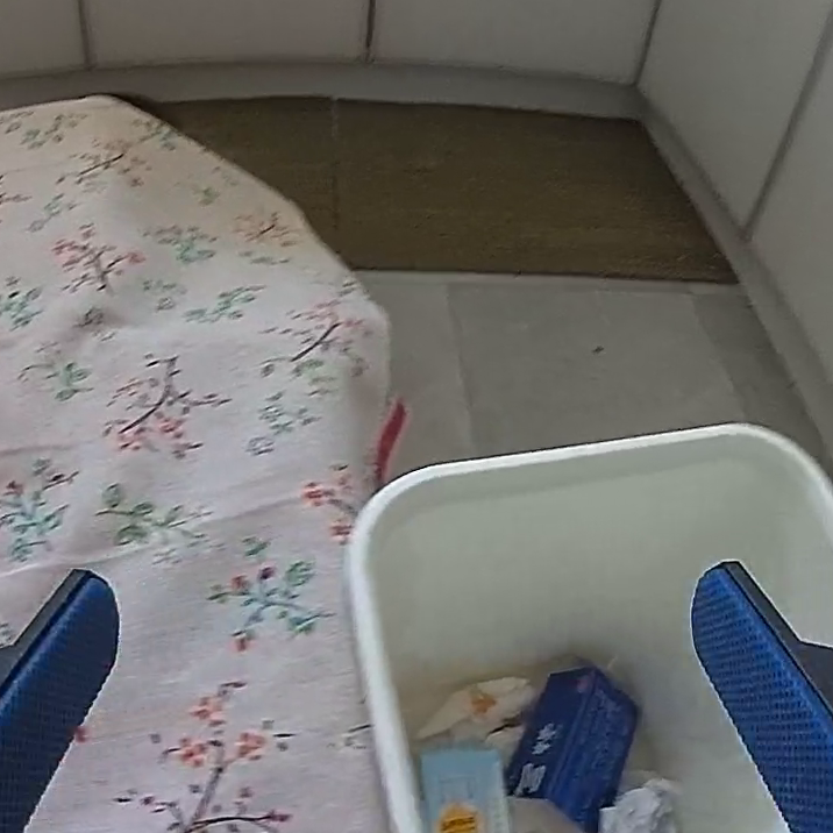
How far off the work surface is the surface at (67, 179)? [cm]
0.0
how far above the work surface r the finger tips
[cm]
11.4
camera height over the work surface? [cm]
23.5
